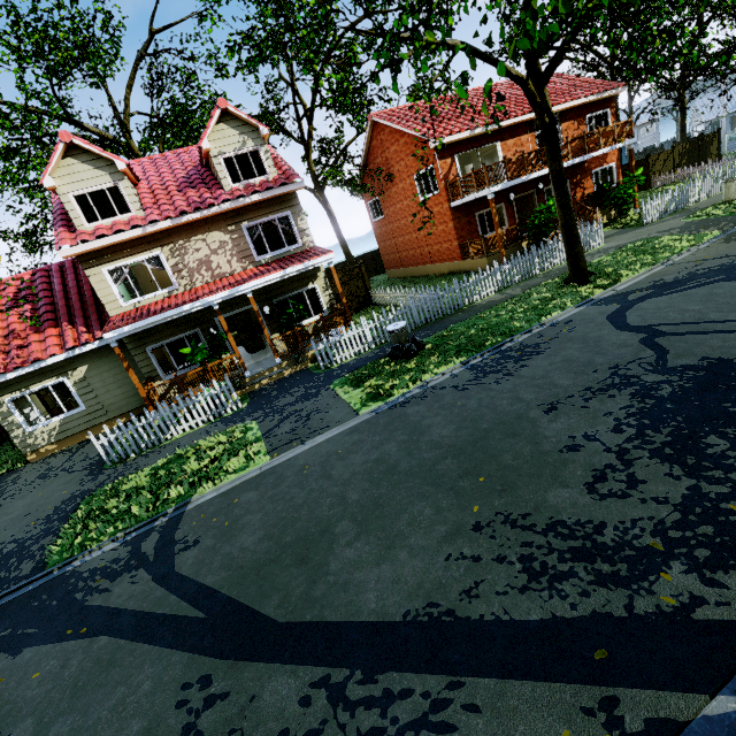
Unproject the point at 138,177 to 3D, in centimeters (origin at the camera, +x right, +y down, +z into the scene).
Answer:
(-868, -720, 1393)

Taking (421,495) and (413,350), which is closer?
(421,495)

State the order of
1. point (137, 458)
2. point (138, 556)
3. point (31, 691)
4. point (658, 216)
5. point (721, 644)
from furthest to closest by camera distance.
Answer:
point (658, 216) → point (137, 458) → point (138, 556) → point (31, 691) → point (721, 644)

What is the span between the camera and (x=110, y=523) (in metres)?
7.78

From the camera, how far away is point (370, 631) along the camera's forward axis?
12.8 feet

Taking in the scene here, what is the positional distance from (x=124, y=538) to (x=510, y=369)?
8771 mm

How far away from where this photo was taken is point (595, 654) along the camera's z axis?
10.1ft

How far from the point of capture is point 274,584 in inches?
192

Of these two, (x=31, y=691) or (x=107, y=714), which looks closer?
(x=107, y=714)

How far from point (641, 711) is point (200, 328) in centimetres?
1488

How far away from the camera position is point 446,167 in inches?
741

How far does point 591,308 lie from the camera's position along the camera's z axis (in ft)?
33.8

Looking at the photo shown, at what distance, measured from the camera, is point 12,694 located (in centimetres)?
465

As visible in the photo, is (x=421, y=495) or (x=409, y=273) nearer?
(x=421, y=495)

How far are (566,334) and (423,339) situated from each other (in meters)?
4.35

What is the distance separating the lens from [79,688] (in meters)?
4.40

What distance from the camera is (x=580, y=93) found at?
67.4ft

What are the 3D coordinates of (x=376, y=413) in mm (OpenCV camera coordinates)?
(203, 1070, 8672)

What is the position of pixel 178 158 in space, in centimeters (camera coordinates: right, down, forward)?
(-806, -895, 1569)

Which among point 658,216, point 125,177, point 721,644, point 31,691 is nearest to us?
point 721,644

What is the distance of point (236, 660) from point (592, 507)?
445 centimetres

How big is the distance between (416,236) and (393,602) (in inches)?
871

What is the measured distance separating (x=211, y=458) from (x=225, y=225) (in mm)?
9099
